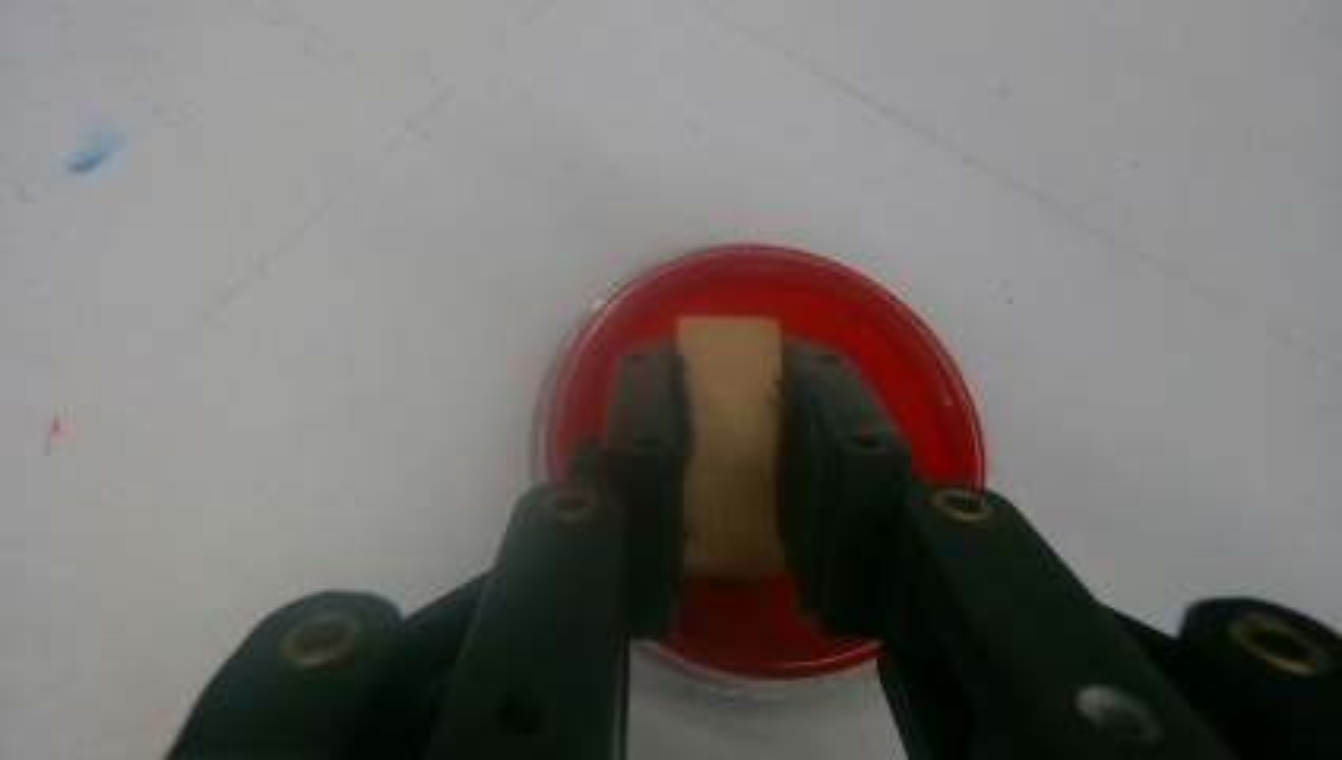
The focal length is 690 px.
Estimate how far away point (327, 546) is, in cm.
12.0
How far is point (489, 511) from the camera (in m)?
0.125
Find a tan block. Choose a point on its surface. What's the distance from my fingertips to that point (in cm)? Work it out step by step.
Where the fingertips would meet: pixel (724, 419), depth ≈ 11.2 cm
Tan block: pixel (729, 444), depth ≈ 9.2 cm
Ahead = object depth - fingertip depth = 9.2 - 11.2 = -2.0 cm
Right of the fingertips ≈ -0.1 cm
Down from the fingertips ≈ 0.2 cm
Straight-line distance = √(ahead² + right² + down²) = √((-2.0)² + (-0.1)² + 0.2²) = 2.0 cm
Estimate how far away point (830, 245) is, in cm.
15.1
